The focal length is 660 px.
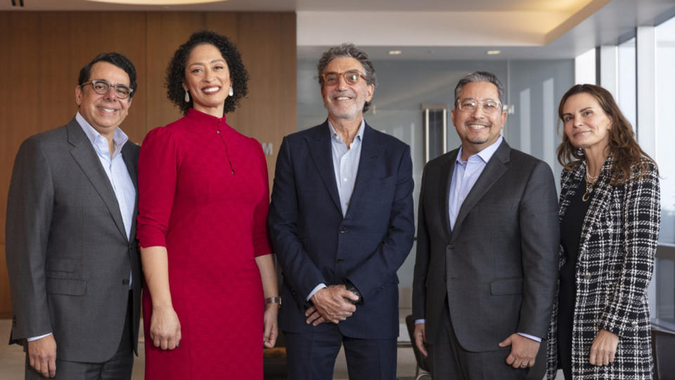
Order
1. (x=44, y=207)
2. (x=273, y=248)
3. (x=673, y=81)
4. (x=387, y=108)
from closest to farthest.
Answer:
(x=44, y=207)
(x=273, y=248)
(x=673, y=81)
(x=387, y=108)

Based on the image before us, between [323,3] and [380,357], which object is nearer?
[380,357]

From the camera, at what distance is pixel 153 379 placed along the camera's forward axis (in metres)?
2.48

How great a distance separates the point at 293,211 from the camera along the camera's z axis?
2.79 m

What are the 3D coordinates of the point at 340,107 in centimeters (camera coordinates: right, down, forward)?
(1, -35, 281)

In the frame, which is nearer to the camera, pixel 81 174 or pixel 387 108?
pixel 81 174

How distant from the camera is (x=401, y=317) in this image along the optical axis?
844cm

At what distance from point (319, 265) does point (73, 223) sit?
0.96 m

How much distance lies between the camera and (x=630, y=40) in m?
8.16

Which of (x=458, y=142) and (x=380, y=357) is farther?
(x=458, y=142)

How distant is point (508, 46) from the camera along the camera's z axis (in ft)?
27.4

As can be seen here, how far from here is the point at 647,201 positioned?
100 inches

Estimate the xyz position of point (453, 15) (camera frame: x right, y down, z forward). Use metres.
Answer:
(1.44, -2.16, 8.20)

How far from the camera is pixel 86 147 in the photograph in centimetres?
255

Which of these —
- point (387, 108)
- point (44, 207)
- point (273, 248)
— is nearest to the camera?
point (44, 207)

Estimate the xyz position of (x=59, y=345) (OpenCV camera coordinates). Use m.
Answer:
(-1.03, 0.58, 2.45)

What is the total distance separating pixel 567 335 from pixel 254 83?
5923 mm

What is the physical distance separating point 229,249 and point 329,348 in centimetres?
59

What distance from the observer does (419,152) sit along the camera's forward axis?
909 cm

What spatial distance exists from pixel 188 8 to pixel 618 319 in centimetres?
657

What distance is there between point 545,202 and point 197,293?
1412 mm

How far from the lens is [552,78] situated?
29.8 feet

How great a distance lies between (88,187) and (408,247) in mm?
1272
